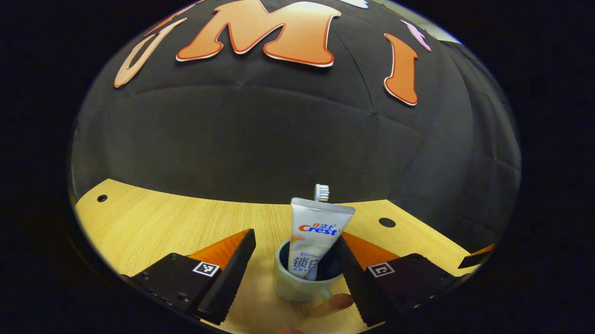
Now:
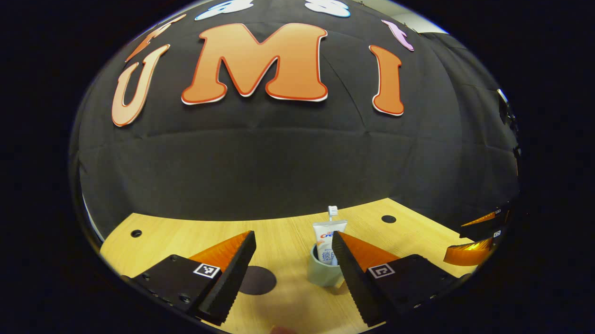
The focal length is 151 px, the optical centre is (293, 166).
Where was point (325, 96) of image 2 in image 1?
[330, 64]
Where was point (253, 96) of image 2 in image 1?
[248, 54]
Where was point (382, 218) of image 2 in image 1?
[379, 220]
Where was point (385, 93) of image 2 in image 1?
[399, 77]
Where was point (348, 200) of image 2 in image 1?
[342, 193]
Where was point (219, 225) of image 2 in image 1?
[186, 201]
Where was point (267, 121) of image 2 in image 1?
[258, 81]
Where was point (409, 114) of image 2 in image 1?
[422, 108]
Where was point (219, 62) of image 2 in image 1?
[224, 26]
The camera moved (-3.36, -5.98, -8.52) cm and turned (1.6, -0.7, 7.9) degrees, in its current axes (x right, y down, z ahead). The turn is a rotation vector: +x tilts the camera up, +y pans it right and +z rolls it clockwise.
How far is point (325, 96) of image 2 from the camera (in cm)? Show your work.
Same point in image 1: (330, 64)
Lens distortion: too large to triangulate
Depth ≈ 36.6 cm
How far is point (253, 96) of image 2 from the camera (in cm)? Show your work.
Same point in image 1: (248, 54)
Lens distortion: too large to triangulate
Depth ≈ 33.2 cm
